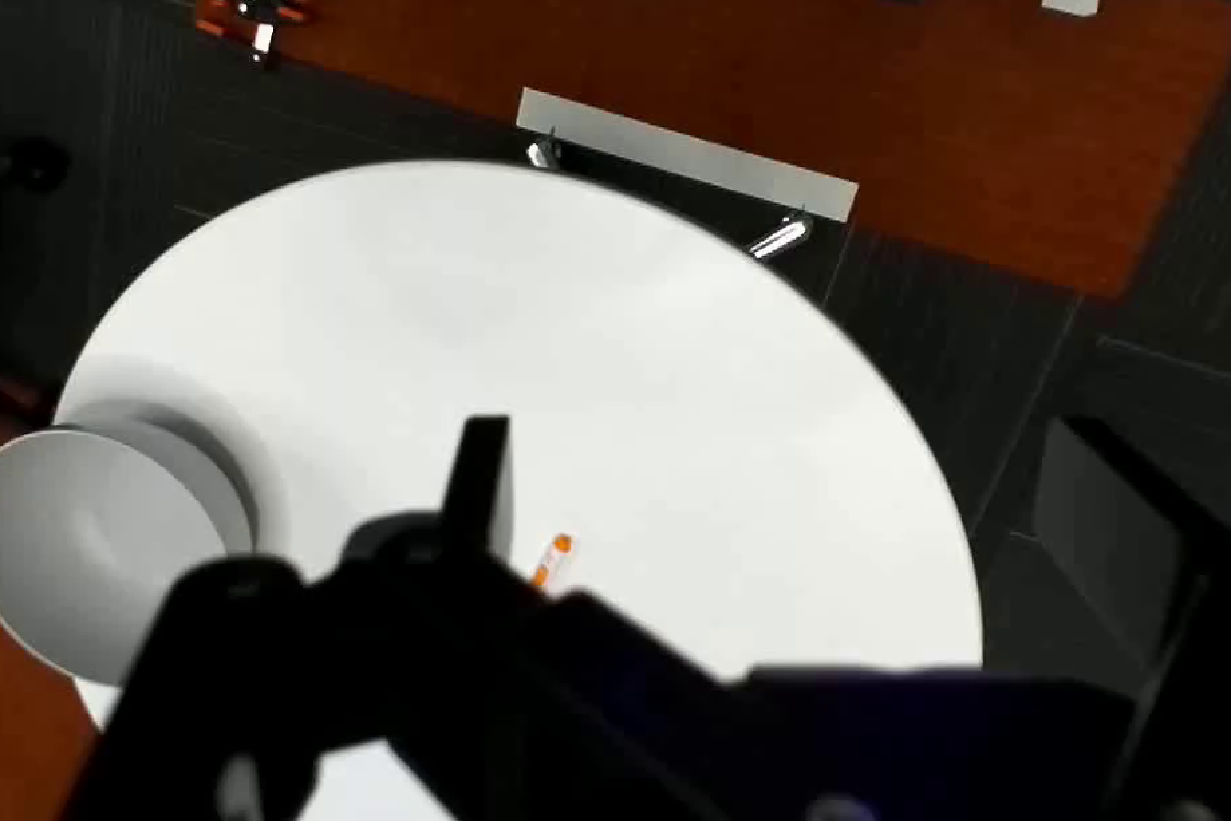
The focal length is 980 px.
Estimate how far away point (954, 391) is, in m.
1.368
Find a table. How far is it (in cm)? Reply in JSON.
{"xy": [730, 458], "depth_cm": 55.3}
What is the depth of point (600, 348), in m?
0.546
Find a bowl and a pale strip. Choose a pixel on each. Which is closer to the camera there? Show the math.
Bowl: pixel (86, 547), depth ≈ 61.4 cm
Pale strip: pixel (690, 156), depth ≈ 129.0 cm
Depths: 61.4 < 129.0
Answer: bowl
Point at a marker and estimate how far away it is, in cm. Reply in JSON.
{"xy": [553, 561], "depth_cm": 59.2}
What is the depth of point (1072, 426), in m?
0.151
